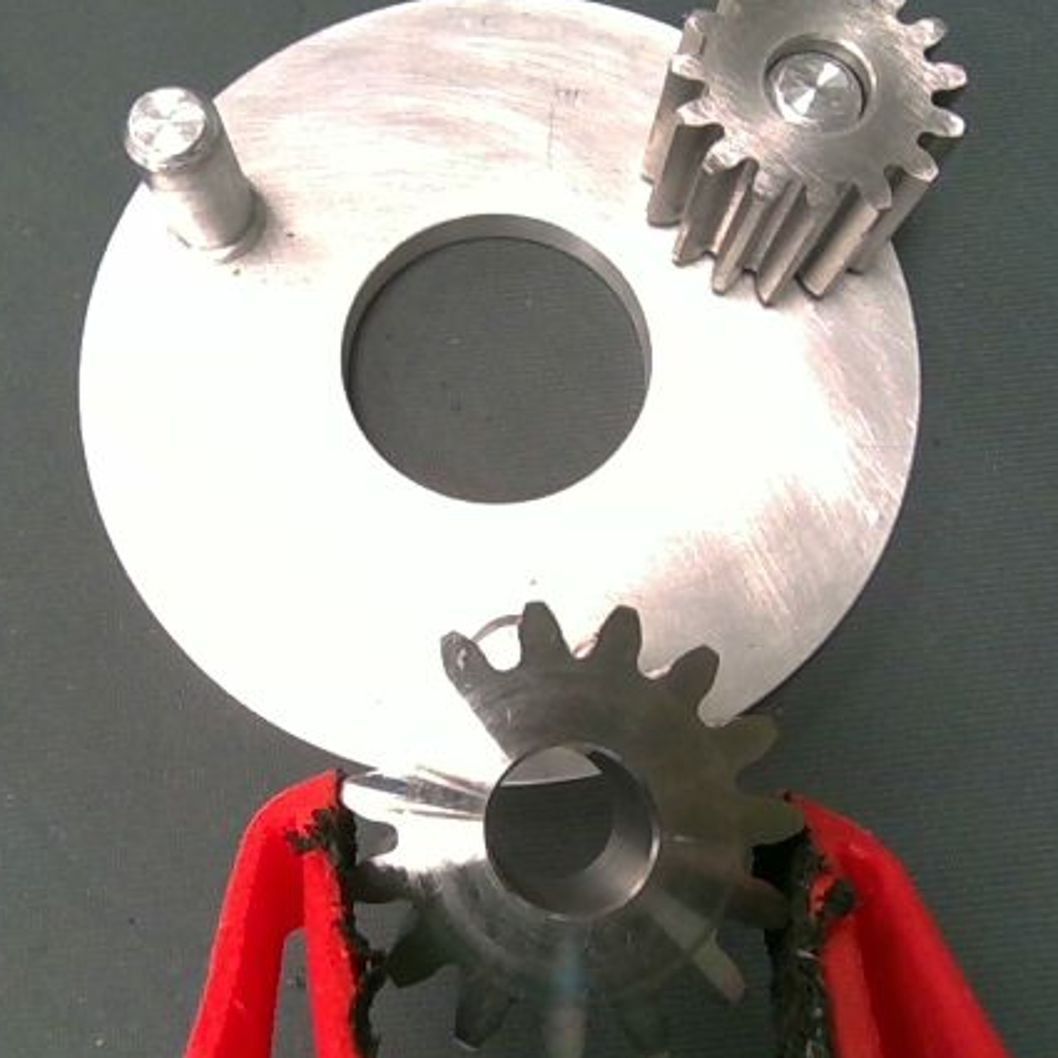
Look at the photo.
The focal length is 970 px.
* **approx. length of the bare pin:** 3 cm
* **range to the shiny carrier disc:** 15 cm
